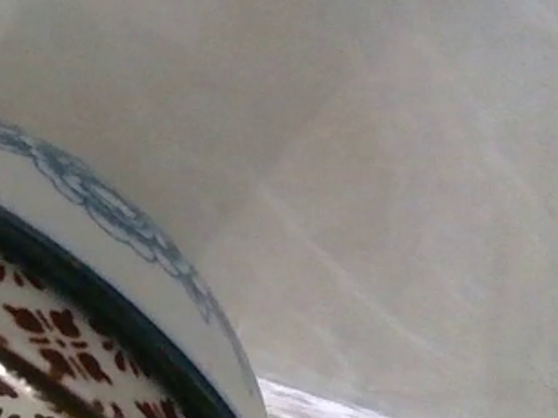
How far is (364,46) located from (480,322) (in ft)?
0.19

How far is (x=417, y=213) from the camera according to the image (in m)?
0.13

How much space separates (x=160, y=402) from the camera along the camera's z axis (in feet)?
0.20

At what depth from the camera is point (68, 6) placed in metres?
0.12

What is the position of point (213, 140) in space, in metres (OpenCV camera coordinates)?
(-0.012, -0.012, 0.126)

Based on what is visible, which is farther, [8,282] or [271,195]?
[271,195]

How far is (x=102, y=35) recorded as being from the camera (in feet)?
0.39

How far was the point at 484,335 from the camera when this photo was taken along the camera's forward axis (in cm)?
13.9

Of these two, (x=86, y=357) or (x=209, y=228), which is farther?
(x=209, y=228)

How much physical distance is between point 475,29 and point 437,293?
1.89 inches

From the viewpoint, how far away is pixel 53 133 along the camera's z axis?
125 mm

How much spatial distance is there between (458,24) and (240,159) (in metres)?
0.04

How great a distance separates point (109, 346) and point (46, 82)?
0.07 m

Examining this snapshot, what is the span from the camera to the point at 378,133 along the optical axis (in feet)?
0.41

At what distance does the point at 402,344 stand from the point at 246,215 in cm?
4.0

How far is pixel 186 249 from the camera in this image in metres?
0.13

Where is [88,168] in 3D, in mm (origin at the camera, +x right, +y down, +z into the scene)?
(-34, -7, 126)

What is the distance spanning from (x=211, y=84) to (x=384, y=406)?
72mm

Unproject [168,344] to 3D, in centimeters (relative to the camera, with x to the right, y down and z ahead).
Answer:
(-1.0, 1.2, 6.5)

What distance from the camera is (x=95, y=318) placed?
0.06 m

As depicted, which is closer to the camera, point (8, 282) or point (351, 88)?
point (8, 282)
